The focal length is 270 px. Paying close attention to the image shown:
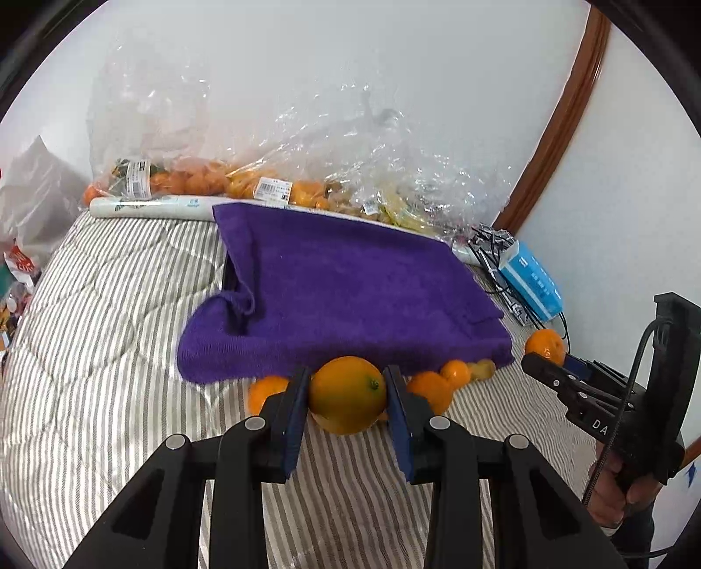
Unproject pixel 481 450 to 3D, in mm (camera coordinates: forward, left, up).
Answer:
(65, -40, -44)

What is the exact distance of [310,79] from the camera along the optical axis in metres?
0.315

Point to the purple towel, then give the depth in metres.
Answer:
[341,292], 0.304 metres

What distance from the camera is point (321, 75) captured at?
0.319m

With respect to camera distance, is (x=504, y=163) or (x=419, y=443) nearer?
(x=419, y=443)

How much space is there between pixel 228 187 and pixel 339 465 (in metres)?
0.397

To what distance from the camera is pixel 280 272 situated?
11.52 inches

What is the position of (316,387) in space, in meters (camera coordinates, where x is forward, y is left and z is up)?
(0.103, 0.012, -0.033)

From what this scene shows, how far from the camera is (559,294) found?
419 millimetres

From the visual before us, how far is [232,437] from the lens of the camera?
0.066 meters

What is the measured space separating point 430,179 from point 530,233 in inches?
16.82

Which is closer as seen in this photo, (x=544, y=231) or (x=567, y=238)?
(x=567, y=238)

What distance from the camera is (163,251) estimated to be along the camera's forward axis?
0.845ft

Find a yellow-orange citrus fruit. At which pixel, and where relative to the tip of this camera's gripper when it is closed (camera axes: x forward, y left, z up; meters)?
(348, 394), offset (-0.033, -0.001, 0.001)

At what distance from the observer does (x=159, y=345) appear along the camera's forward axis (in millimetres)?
189

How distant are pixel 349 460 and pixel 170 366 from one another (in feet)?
0.532

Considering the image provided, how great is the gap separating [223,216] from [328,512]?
30.3cm

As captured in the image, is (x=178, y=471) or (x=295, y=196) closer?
(x=178, y=471)

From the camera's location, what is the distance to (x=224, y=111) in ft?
0.994
